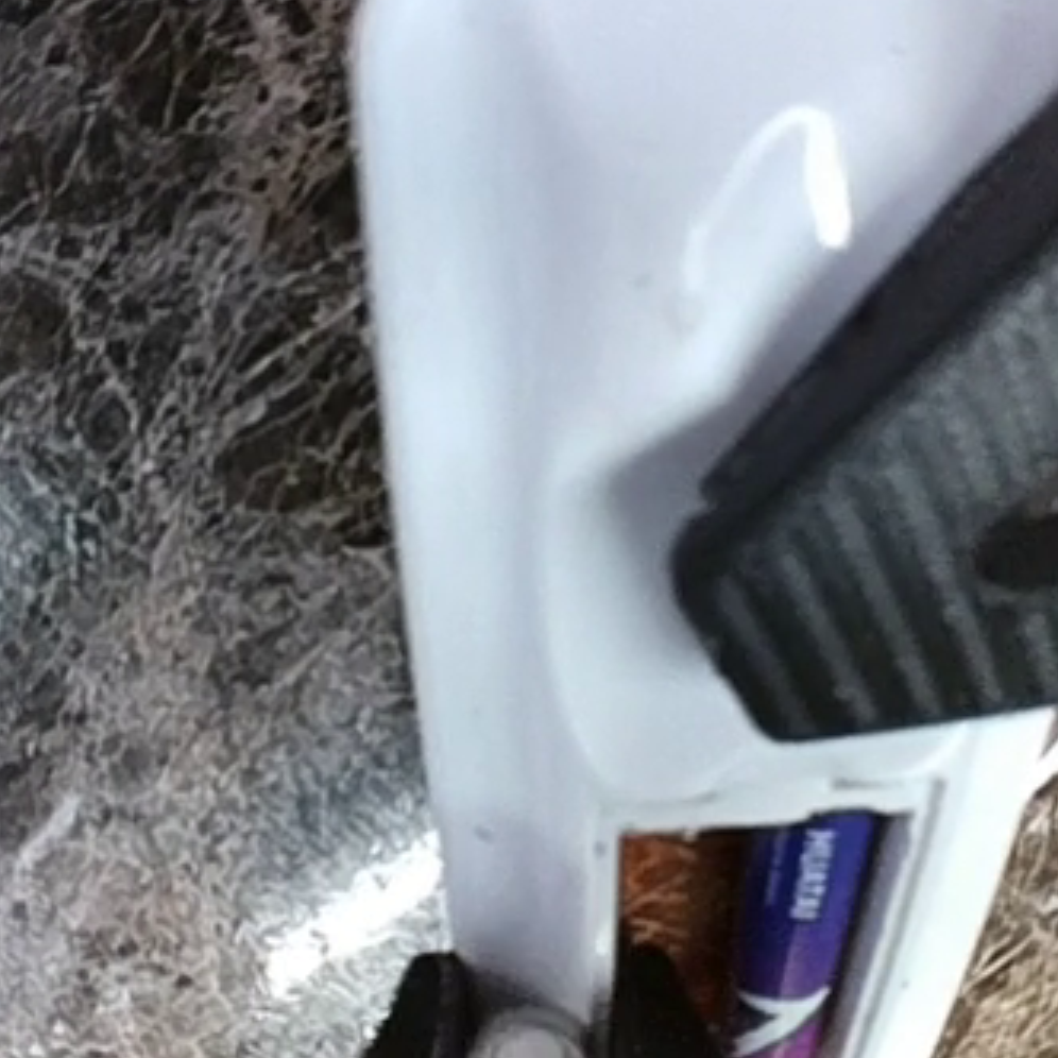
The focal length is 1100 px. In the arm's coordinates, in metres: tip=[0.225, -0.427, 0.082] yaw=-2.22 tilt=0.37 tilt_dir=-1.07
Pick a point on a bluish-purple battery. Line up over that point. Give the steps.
Bluish-purple battery: at (807, 871)
Going straight down, the gripper lands at: (540, 992)
Gap right in the picture ~ 0.018 m
Gap up in the picture ~ 0.020 m
Picture right, in the arm's axes = (cos(yaw), sin(yaw)) = (cos(-2.22), sin(-2.22)) = (-0.605, -0.797)
Picture up, in the arm's axes = (-sin(yaw), cos(yaw)) = (0.797, -0.605)
Move = gap right * picture right + gap up * picture up = 0.018 * (-0.605, -0.797) + 0.020 * (0.797, -0.605) = (0.005, -0.026) m
Target = tip + move = (0.225, -0.427) + (0.005, -0.026) = (0.230, -0.453) m
Distance to move = sqrt(0.005**2 + (-0.026)**2) = 0.026 m
Lined up before the move (within 0.02 m)? 0.026 >= 0.02, so no
